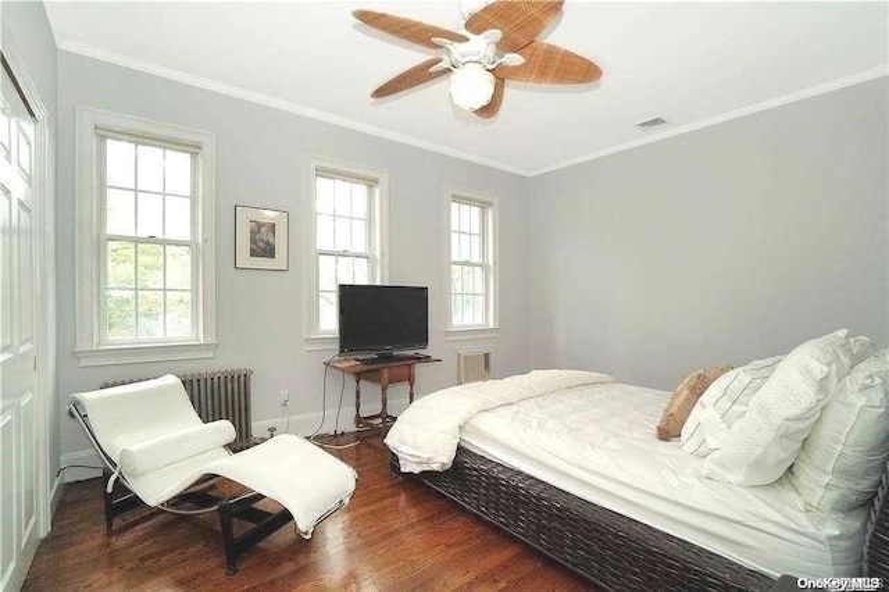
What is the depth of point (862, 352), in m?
1.83
